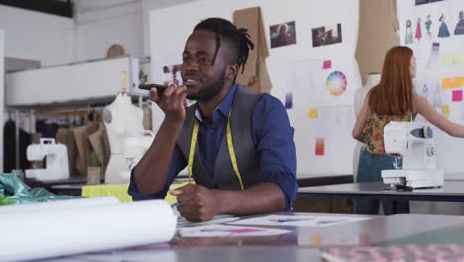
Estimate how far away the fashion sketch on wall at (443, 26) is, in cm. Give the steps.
Opposite edges: (443, 13), (440, 37)
Actual span: about 16.5 cm
Apparent span = sqrt((443 - 440)^2 + (37 - 13)^2) = 24 px
Focal length: about 660 px
Depth = focal length * actual span / apparent span = 660 * 16.5 / 24 = 453.8 cm
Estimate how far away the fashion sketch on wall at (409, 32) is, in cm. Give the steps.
Opposite edges: (408, 18), (408, 44)
Actual span: about 17.7 cm
Apparent span = 44 - 18 = 26 px
Depth = focal length * actual span / apparent span = 660 * 17.7 / 26 = 449.3 cm
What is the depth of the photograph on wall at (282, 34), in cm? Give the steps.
Opposite edges: (269, 34), (296, 34)
Actual span: about 22.3 cm
Apparent span = 296 - 269 = 27 px
Depth = focal length * actual span / apparent span = 660 * 22.3 / 27 = 545.1 cm
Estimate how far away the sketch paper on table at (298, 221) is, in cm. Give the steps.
Opposite edges: (236, 220), (361, 220)
Actual span: about 27.4 cm
Apparent span = 361 - 236 = 125 px
Depth = focal length * actual span / apparent span = 660 * 27.4 / 125 = 144.7 cm
